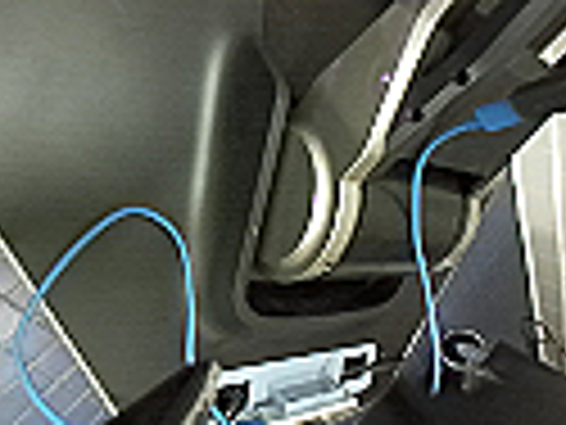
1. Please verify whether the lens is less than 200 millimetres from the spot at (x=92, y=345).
no
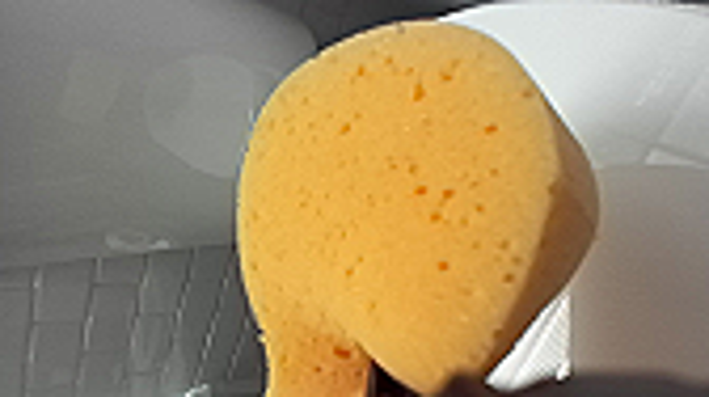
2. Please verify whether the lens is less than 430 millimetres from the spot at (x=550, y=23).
yes
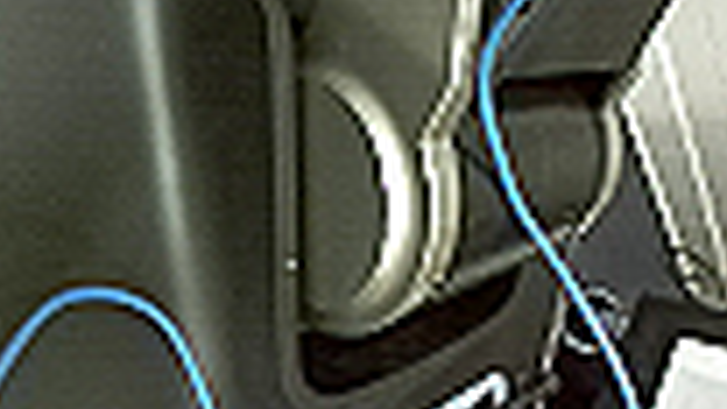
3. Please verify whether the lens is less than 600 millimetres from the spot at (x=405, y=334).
yes
